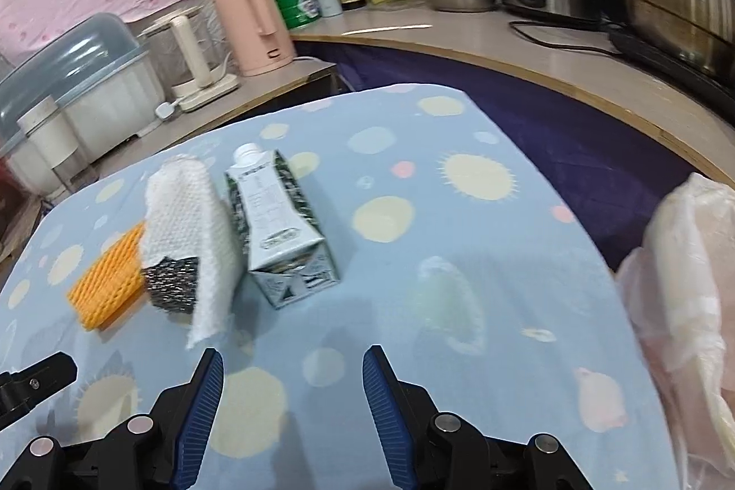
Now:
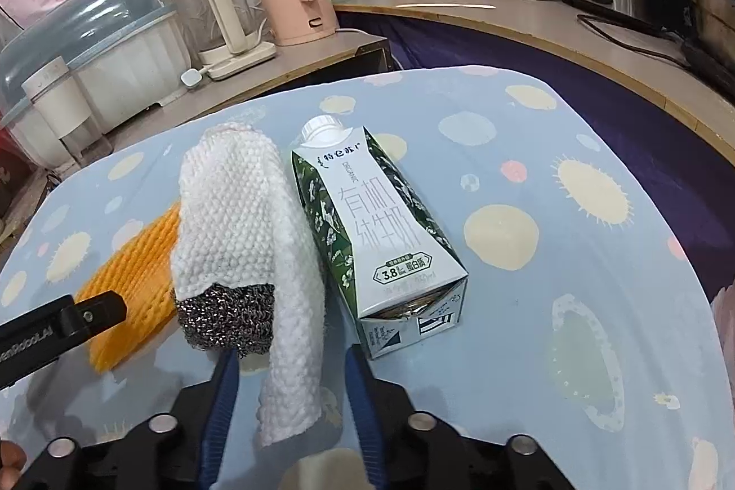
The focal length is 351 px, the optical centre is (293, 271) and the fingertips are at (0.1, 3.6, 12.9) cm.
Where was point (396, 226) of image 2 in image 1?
[280, 213]
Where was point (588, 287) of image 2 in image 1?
[456, 250]
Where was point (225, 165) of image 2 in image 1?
[174, 183]
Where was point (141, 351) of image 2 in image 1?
[120, 316]
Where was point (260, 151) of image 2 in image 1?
[198, 173]
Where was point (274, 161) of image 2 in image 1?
[205, 179]
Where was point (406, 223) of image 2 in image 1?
[287, 211]
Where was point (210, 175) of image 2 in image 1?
[165, 191]
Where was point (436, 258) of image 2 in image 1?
[303, 231]
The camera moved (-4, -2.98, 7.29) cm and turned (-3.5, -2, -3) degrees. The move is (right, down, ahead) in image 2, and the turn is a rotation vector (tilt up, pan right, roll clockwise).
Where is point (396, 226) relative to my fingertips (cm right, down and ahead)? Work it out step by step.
In image 1: (280, 213)
Lens distortion: small
With the camera's turn undone = (280, 213) rotated by (3.5, 2, 3) degrees = (296, 190)
Disparity in x = 296 - 396 = -100 px
Pixels from centre = 296 - 293 = 3 px
Depth = (focal length * move right - pixels from centre * move ahead) / disparity = (351 * (-4) - 3 * 7.29) / (-100) = (-1404 - 21.87) / (-100) = -1425.87 / (-100) = 14.3 cm
Right of the camera ~ 4.3 cm
Down from the camera ~ -1.9 cm
From the fingertips = (right, down, depth) - fingertips = (4.3, -1.9, 14.3) - (0.1, 3.6, 12.9) = (4.2, -5.5, 1.4) cm
Is that point where the fingertips would close? no
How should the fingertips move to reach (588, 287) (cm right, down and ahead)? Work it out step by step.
In image 1: (456, 250)
Lens distortion: too large to triangulate
Depth ~ 13.5 cm
Right of the camera ~ 15.5 cm
Down from the camera ~ 0.8 cm
From the fingertips = (right, down, depth) - fingertips = (15.5, 0.8, 13.5) - (0.1, 3.6, 12.9) = (15.4, -2.8, 0.6) cm
Is that point where the fingertips would close? no
